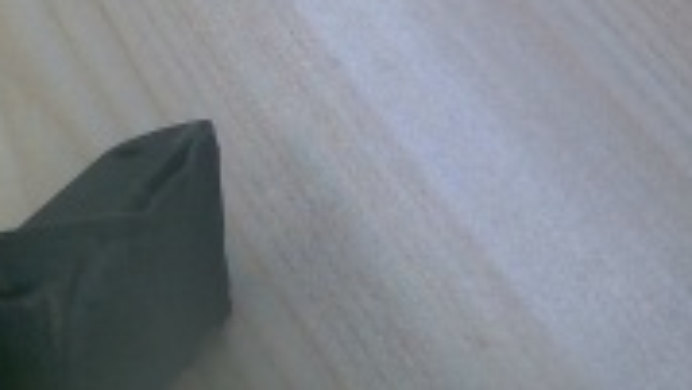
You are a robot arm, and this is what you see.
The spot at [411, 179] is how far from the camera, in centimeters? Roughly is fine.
The camera is 11 centimeters from the spot at [411, 179].
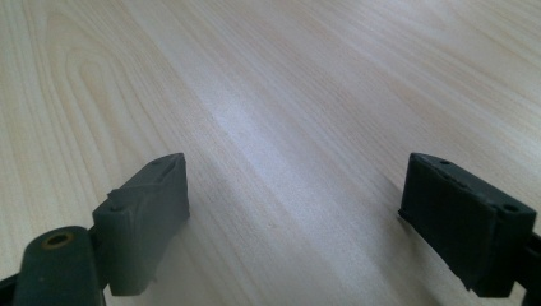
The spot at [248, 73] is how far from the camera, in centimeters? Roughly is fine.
The camera is 14 centimeters from the spot at [248, 73].
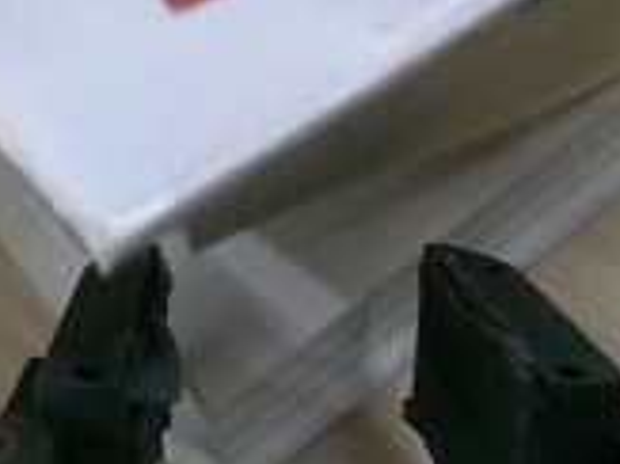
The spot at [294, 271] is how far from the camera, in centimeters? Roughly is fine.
The camera is 13 centimeters from the spot at [294, 271].
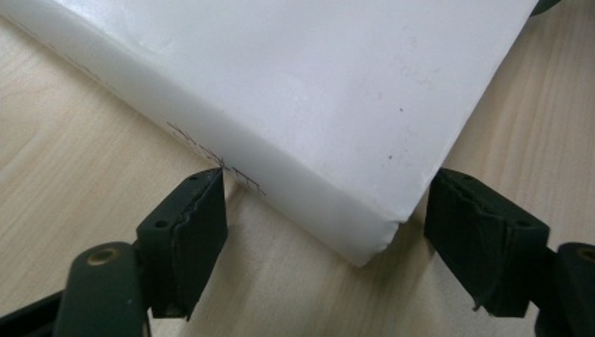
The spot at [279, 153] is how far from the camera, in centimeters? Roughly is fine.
The camera is 7 centimeters from the spot at [279, 153].
